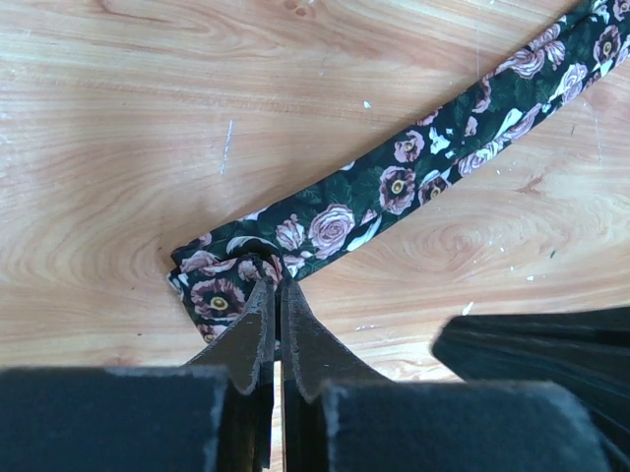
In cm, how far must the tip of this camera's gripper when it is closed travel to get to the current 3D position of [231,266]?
3.6

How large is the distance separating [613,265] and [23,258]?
42.0cm

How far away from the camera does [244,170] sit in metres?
0.179

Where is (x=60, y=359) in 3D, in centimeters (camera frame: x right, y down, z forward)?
(-10.2, 4.9, 16.1)

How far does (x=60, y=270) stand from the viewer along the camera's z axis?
15.2 cm

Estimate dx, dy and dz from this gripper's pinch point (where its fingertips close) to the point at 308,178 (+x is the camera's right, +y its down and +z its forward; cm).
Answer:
(0.9, -4.5, 4.7)

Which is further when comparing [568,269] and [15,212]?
[568,269]

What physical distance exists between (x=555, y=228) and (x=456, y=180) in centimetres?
12.1

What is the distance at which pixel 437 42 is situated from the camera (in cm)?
21.2

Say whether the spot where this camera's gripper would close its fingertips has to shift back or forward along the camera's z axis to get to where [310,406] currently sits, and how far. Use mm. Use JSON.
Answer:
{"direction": "back", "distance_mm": 107}

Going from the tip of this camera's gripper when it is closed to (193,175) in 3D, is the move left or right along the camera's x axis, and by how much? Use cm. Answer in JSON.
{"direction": "left", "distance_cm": 3.6}

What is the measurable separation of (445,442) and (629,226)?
415 millimetres

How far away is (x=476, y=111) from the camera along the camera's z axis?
223 mm

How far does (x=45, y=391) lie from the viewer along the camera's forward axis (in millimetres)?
32

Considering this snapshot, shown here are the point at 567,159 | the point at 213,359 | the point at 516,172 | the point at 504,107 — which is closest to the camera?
the point at 213,359

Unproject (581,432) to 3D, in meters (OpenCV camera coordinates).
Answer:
(0.020, 0.015, 0.034)

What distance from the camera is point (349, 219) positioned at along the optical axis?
0.653 ft

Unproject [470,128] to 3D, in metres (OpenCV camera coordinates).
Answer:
(0.079, -0.055, 0.224)

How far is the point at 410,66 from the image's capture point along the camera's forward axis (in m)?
0.207

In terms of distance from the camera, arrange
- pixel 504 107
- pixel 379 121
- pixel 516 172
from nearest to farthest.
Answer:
pixel 379 121
pixel 504 107
pixel 516 172

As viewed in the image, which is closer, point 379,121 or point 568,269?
point 379,121

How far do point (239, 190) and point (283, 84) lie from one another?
4.8cm

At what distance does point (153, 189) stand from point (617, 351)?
160mm

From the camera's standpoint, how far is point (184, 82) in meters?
0.156

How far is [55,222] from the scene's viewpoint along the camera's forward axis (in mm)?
147

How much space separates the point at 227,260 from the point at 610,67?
268 millimetres

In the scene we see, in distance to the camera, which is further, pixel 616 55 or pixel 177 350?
pixel 616 55
